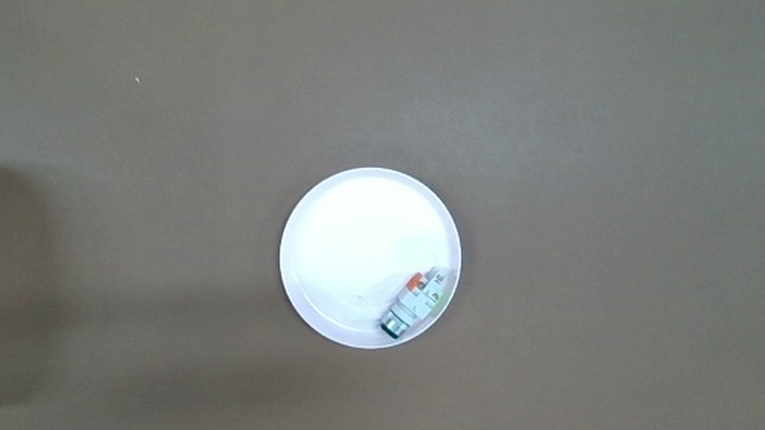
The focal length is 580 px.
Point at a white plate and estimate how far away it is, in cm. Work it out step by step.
Location: (369, 226)
Edge pixels: (280, 258), (460, 258)
Size in pixels = 460 − 280 = 180 px
True size ≈ 18.4 cm
Distance from the camera = focal length × true size / size in pixels = 580 × 18.4 / 180 = 59.3 cm
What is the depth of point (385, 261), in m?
0.605
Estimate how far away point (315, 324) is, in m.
0.600
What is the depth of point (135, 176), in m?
0.596
